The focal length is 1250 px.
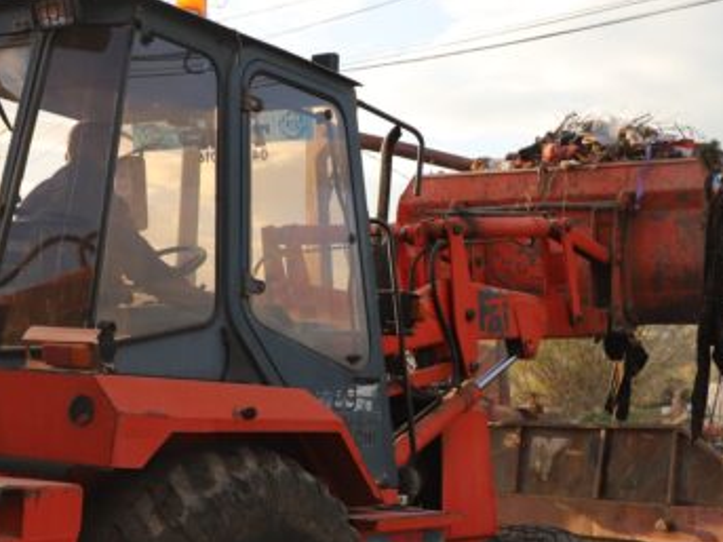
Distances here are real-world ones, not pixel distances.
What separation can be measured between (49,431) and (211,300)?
2.67 ft

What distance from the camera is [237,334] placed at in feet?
13.4

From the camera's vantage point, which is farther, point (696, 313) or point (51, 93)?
point (696, 313)

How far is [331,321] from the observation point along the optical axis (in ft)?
14.9

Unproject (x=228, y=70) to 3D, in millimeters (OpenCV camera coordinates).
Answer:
(-431, -657, 4170)

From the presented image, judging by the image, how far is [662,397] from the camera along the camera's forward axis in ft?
74.4

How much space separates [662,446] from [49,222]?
4943 mm

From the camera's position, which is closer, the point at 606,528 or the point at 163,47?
the point at 163,47

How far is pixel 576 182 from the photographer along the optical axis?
681 cm

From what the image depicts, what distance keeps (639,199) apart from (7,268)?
12.4 feet

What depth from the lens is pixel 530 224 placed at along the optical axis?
626cm

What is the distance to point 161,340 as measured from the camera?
3.82m

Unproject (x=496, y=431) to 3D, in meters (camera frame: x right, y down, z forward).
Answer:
(0.91, 1.08, 8.38)

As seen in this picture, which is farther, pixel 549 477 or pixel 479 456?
pixel 549 477

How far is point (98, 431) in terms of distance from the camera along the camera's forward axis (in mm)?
3244

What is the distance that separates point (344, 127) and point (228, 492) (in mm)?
1726

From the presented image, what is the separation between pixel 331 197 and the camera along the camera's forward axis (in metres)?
4.63

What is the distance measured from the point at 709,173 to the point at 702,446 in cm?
196

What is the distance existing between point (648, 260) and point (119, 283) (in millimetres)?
3517

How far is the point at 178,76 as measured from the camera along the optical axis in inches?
158

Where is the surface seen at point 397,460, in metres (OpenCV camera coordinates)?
(0.15, 0.76, 5.00)

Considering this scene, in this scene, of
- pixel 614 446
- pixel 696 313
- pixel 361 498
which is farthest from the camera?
pixel 614 446

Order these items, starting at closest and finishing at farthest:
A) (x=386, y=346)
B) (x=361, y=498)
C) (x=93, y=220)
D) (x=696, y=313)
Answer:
1. (x=93, y=220)
2. (x=361, y=498)
3. (x=386, y=346)
4. (x=696, y=313)
